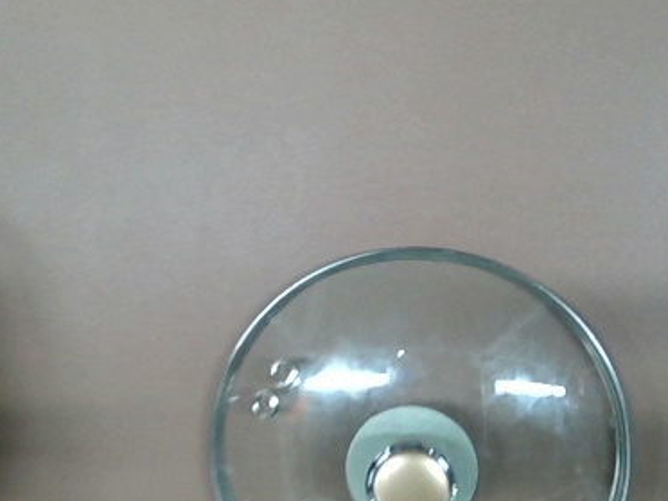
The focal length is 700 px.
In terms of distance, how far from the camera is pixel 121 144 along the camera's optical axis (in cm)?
41.5

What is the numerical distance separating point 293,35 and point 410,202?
115 mm

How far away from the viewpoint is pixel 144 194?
415 mm

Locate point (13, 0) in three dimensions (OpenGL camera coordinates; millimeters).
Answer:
(-190, 147, -420)

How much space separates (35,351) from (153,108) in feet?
0.542

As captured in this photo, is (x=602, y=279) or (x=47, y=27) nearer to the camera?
(x=602, y=279)

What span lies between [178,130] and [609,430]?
302mm

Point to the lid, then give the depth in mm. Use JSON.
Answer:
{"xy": [415, 446], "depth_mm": 347}

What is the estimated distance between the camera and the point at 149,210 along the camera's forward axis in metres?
0.414

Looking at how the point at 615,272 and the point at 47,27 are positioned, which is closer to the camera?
the point at 615,272

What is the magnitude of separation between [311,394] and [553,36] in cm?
24.1

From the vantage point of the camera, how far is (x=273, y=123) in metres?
0.408

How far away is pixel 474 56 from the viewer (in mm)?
398

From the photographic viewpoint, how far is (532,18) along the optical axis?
0.396 metres

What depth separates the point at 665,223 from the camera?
390mm

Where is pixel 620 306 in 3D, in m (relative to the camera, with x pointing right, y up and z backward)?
(0.160, -0.032, -0.392)

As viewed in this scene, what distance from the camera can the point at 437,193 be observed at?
40.0 centimetres
